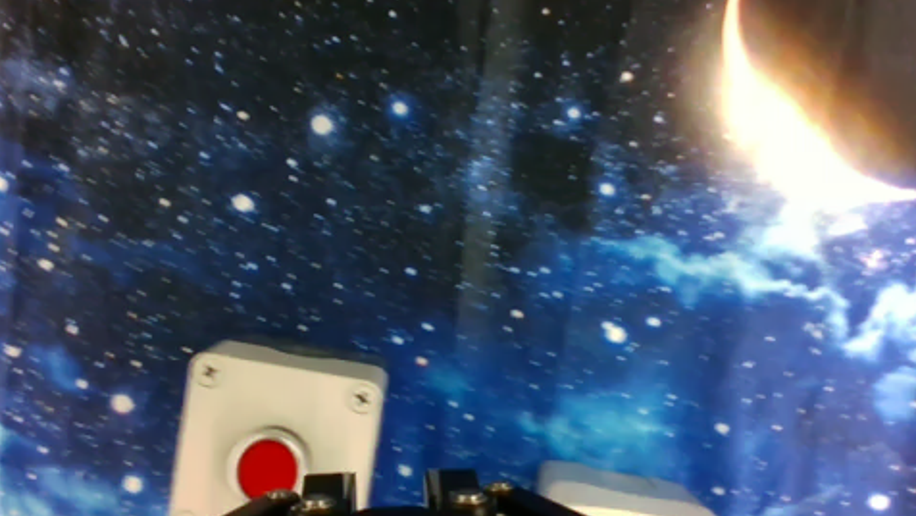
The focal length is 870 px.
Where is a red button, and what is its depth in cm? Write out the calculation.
Location: (268, 463)
Opposite edges: (238, 474), (295, 459)
Apparent span = √((295 − 238)² + (474 − 459)²) = 59 px
Real span ≈ 2.2 cm
Depth = focal length × real span ÷ apparent span = 870 × 2.2 ÷ 59 = 32.4 cm
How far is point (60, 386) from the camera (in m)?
0.42
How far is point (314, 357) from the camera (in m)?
0.38
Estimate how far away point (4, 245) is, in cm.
42.3
